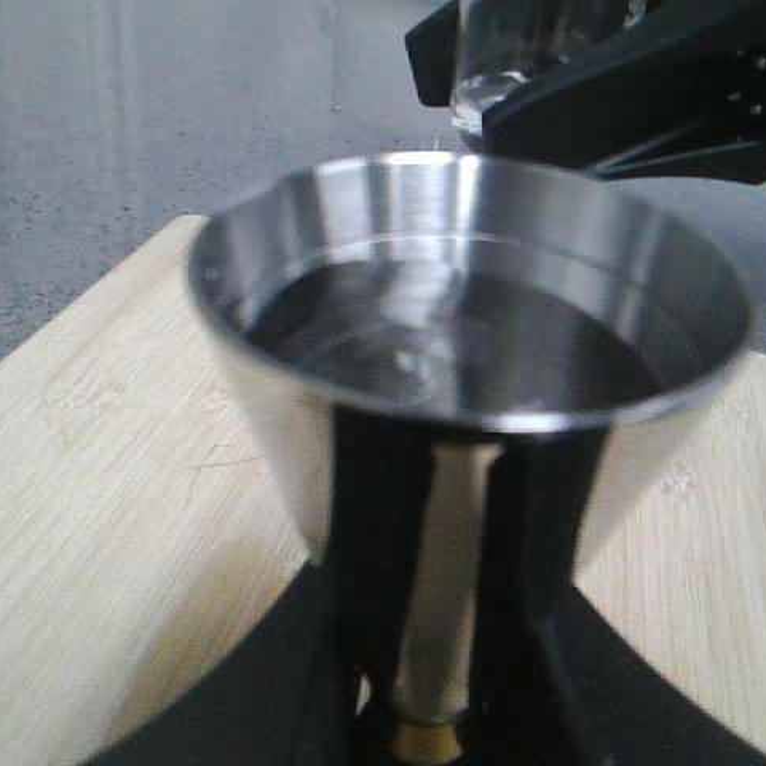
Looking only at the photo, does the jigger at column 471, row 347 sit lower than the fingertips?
no
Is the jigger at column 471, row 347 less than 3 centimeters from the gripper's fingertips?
no
